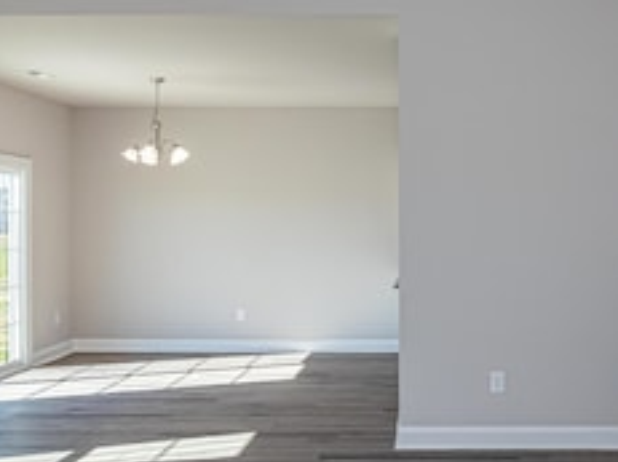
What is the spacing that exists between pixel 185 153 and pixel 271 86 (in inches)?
50.0

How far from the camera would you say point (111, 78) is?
7516mm

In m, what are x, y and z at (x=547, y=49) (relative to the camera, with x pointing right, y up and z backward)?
(1.45, 1.10, -5.09)

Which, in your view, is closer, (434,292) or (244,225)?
(434,292)

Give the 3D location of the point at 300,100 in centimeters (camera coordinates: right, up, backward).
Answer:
(-5, 129, -855)

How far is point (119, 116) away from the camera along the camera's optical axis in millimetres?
9470

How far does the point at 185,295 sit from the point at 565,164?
534 cm

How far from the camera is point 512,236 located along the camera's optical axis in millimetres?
5099

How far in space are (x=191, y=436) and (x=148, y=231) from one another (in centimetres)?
418

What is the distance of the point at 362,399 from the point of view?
666cm

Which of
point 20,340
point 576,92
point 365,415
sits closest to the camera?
point 576,92

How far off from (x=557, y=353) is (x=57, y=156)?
5.99 metres

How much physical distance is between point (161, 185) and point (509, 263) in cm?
521

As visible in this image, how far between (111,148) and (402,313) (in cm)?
527

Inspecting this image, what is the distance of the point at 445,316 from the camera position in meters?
5.14

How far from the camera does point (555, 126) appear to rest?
508 centimetres

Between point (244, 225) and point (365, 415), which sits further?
point (244, 225)

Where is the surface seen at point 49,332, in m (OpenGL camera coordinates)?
(-2.59, -1.04, -9.00)

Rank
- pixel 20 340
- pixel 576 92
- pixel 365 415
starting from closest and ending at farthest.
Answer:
pixel 576 92 → pixel 365 415 → pixel 20 340

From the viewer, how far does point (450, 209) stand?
5.14 metres

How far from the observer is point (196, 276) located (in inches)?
371

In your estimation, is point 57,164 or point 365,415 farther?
point 57,164

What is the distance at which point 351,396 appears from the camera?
6766 millimetres
